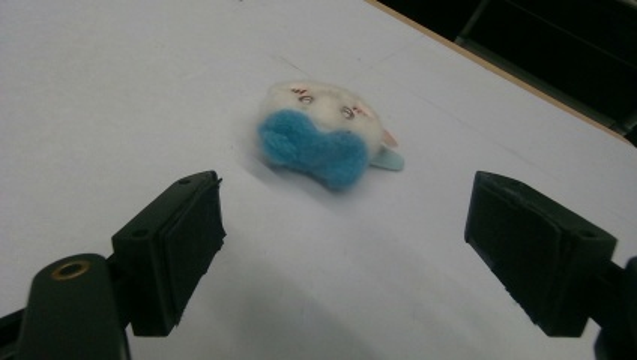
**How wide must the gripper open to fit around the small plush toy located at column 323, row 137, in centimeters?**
around 4.7 centimetres

